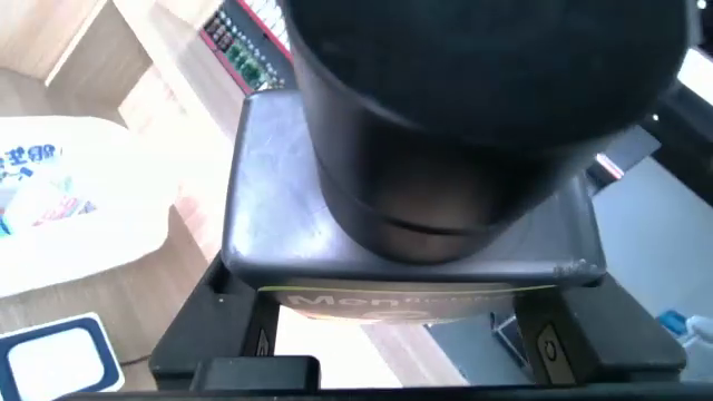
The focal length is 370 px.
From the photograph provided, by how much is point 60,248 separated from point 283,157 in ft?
1.68

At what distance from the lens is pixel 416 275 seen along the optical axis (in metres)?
0.07

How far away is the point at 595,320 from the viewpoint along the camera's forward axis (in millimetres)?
72

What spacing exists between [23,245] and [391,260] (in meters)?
0.52

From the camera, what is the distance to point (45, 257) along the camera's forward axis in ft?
1.43

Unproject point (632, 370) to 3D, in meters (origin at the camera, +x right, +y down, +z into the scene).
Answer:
(0.050, 0.031, 0.065)

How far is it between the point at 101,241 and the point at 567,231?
56.8 centimetres

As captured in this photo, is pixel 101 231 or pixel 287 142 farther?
pixel 101 231

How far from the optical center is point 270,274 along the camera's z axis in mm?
70

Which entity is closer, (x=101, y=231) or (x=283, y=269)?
(x=283, y=269)

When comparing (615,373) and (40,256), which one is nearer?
(615,373)

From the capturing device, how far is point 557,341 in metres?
0.08

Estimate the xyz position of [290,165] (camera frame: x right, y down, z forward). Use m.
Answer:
(-0.013, -0.007, 0.076)

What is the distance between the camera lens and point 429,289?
77mm

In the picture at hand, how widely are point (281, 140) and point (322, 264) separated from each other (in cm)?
2.8

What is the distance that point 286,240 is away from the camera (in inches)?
2.76

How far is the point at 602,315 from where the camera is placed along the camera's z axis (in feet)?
0.24
